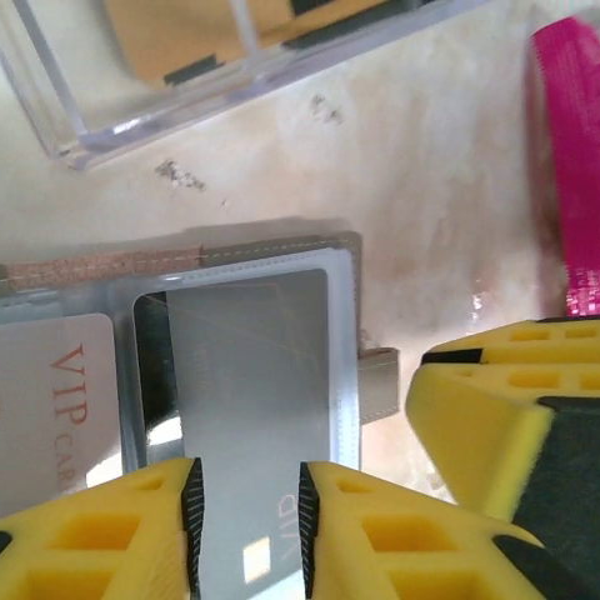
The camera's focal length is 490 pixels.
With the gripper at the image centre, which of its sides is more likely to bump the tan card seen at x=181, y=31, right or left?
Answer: Left.
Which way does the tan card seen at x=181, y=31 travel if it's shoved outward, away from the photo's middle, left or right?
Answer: Left.
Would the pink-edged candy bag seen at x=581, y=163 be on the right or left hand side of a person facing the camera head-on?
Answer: Left.
